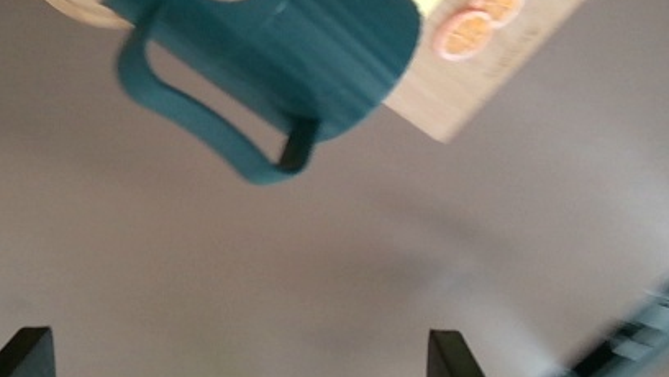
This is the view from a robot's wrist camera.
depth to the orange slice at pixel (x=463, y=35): 23.8 inches
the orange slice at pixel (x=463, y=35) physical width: 2.5 inches
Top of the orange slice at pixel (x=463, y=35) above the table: 0.9 inches
